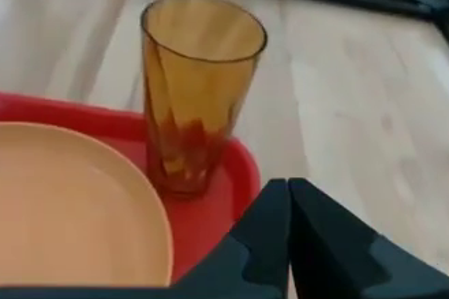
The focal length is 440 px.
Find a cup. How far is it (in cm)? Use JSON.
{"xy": [205, 36], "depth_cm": 33.6}
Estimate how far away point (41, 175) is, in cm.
35.0
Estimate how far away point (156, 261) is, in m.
0.302
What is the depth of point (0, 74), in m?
0.451
